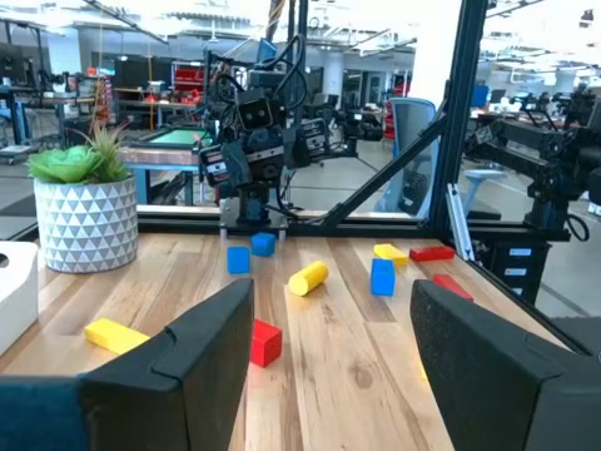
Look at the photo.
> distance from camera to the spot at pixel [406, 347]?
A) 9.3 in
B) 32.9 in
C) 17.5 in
C)
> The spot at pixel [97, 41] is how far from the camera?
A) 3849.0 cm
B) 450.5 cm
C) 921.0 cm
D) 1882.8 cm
B)
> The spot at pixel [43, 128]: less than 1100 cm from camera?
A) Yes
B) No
A)
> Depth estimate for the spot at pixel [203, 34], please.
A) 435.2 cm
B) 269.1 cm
A)
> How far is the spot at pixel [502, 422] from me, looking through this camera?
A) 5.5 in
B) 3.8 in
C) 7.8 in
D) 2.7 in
D)
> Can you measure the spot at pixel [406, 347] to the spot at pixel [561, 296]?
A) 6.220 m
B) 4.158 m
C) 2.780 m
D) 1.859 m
C)
